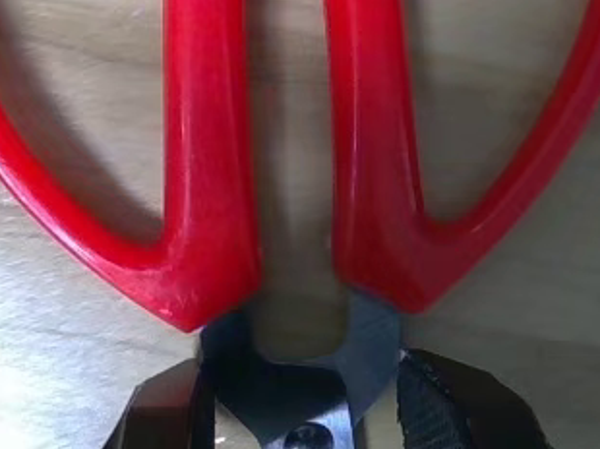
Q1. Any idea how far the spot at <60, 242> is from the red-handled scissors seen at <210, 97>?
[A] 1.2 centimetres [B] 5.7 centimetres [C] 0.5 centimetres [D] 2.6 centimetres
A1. D

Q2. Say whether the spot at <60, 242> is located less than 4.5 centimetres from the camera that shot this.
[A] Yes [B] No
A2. B

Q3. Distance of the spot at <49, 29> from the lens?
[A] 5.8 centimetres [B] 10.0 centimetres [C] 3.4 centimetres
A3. B

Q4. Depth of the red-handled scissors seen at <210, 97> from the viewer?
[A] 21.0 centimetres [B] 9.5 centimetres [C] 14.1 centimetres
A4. B

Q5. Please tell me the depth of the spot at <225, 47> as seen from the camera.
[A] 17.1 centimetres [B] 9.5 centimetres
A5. B

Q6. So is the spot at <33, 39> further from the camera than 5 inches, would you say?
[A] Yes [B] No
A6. B

